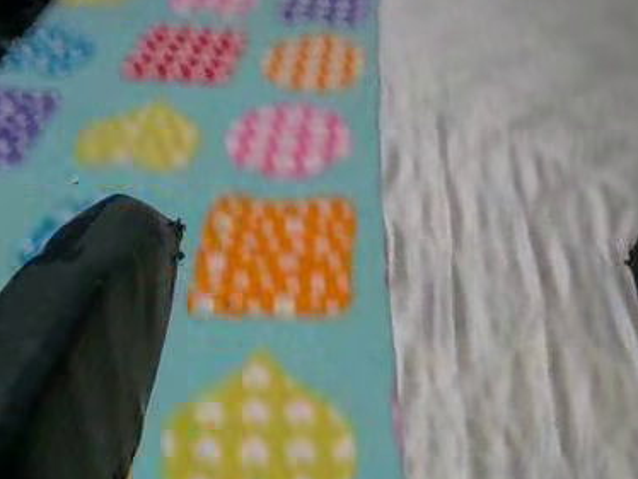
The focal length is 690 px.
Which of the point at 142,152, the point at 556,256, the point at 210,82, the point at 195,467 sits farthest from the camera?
the point at 210,82

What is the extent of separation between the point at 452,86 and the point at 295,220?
0.29 metres

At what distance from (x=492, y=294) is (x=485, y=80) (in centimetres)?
33.5

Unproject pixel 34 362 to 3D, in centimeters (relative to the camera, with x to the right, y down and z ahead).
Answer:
(-2.5, 1.1, 6.3)

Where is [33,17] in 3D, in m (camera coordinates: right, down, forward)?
(-0.388, -0.302, 0.946)

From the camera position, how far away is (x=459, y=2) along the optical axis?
37.03 inches

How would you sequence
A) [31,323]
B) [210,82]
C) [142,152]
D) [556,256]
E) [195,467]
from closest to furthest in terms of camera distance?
[31,323] < [195,467] < [556,256] < [142,152] < [210,82]

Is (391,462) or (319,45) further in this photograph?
(319,45)

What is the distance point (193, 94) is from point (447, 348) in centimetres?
41.3

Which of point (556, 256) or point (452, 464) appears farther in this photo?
point (556, 256)

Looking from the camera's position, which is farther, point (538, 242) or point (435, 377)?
point (538, 242)

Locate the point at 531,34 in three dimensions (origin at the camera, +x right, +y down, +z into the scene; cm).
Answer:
(27.6, -26.4, 87.1)

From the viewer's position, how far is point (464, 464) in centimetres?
44.7

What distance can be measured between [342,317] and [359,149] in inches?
8.61

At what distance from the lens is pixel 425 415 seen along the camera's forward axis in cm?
47.2

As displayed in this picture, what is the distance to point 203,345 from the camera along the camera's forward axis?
511 mm

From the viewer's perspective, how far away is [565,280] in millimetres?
562

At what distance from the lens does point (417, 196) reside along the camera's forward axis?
25.12 inches

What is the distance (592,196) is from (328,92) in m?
0.30

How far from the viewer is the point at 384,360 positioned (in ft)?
1.64

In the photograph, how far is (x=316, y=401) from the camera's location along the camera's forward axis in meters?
0.48

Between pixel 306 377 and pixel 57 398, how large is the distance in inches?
17.08

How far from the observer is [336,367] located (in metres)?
0.49
